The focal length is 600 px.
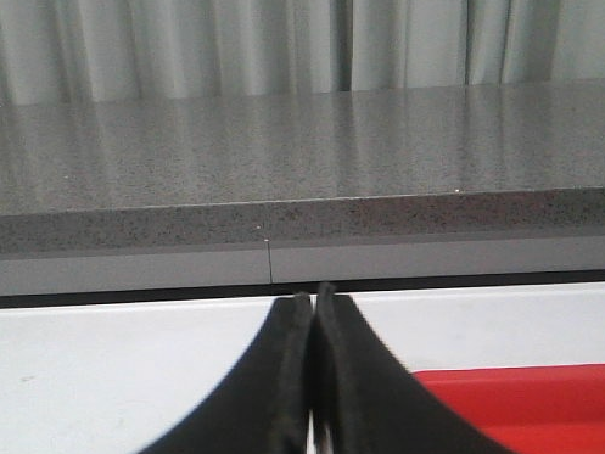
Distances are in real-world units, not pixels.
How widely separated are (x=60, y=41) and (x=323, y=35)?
503 mm

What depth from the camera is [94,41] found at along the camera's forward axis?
1093 mm

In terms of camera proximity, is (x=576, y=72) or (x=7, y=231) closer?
(x=7, y=231)

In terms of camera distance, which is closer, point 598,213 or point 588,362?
point 588,362

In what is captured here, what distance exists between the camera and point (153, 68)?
44.69 inches

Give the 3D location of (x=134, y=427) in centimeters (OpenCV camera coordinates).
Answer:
(-11.4, 13.6, 41.8)

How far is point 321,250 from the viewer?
1.855 ft

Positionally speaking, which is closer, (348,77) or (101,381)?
(101,381)

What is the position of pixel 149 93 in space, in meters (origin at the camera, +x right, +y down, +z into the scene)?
(-0.300, -0.262, 1.163)

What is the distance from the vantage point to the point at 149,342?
0.516 meters

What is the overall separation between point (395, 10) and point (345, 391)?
1.087m

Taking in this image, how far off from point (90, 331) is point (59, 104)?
0.745 m

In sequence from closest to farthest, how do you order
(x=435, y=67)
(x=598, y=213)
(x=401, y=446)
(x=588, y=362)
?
(x=401, y=446) → (x=588, y=362) → (x=598, y=213) → (x=435, y=67)

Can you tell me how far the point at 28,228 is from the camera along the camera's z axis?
1.830 ft

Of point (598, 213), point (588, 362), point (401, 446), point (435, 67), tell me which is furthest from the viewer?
point (435, 67)

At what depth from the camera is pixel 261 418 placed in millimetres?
77

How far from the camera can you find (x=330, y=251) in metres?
0.566

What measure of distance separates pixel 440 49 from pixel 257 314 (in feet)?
2.372

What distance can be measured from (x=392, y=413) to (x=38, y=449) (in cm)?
39.6

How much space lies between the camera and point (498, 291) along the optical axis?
562 millimetres

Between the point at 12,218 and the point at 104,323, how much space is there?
0.127 meters

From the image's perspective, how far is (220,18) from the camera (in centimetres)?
107.2

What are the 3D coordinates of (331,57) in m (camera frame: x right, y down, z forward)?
(0.053, -0.309, 1.077)
